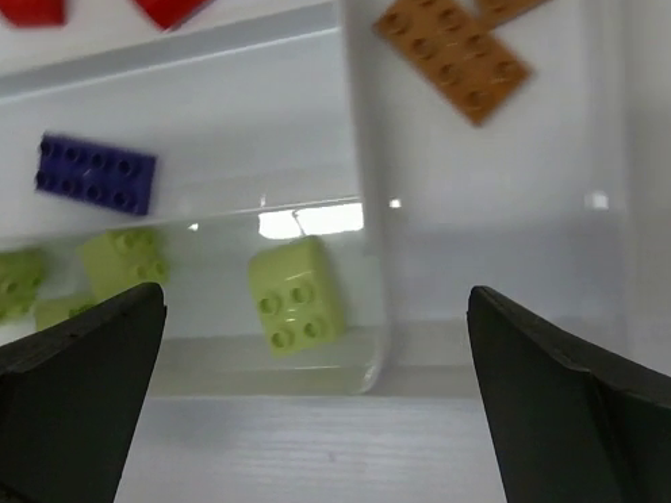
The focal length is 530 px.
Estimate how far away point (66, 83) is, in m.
0.279
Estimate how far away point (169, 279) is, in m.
0.271
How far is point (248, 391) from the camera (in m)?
0.265
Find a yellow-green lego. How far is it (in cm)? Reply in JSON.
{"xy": [292, 288], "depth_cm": 23.4}
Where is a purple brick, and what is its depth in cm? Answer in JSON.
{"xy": [85, 172], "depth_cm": 26.8}
